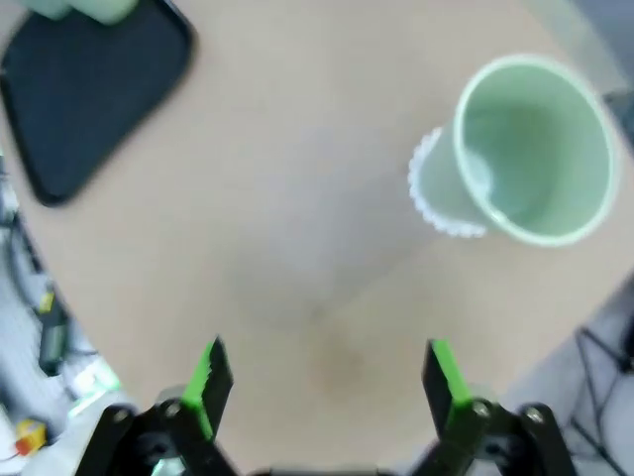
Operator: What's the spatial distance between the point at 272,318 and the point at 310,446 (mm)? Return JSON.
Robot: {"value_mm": 141}
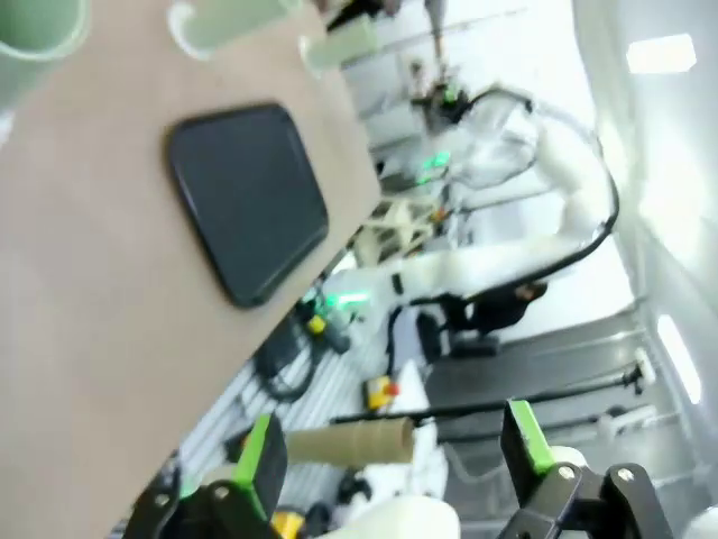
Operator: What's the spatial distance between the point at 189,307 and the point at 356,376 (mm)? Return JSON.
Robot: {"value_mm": 768}
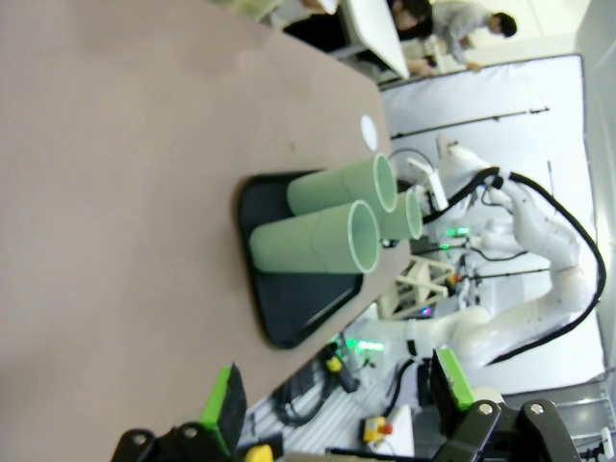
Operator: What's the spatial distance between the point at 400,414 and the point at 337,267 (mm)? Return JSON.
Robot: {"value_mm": 1019}
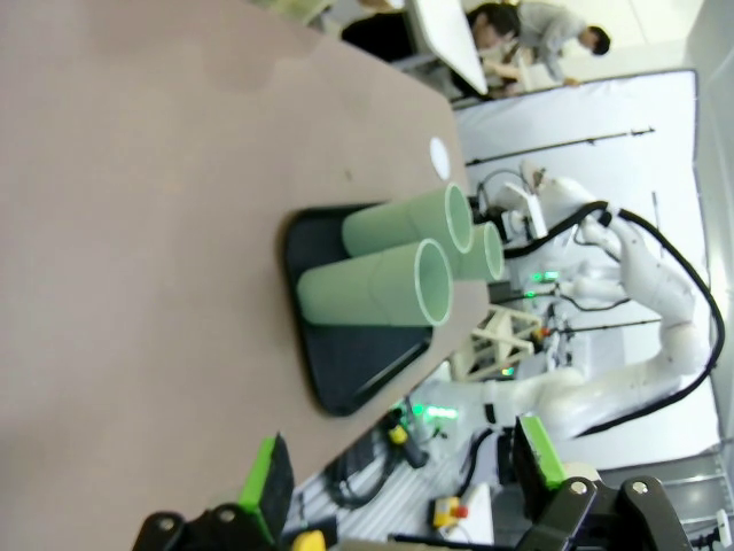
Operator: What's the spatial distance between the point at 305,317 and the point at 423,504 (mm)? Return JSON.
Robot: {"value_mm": 788}
